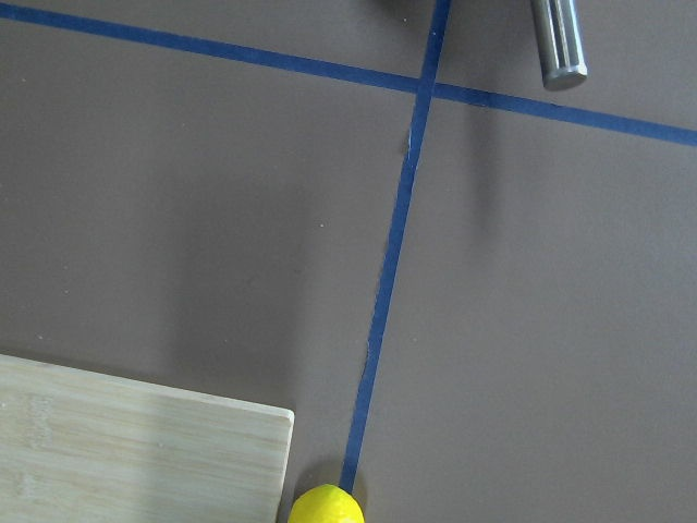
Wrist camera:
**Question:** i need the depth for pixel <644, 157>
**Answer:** Approx. 33.7 centimeters.

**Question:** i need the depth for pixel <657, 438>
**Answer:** Approx. 34.8 centimeters.

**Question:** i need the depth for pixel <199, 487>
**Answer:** Approx. 34.5 centimeters.

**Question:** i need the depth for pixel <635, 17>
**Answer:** Approx. 33.3 centimeters.

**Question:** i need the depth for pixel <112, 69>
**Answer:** Approx. 34.5 centimeters.

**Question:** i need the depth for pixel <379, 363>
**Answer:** Approx. 35.0 centimeters.

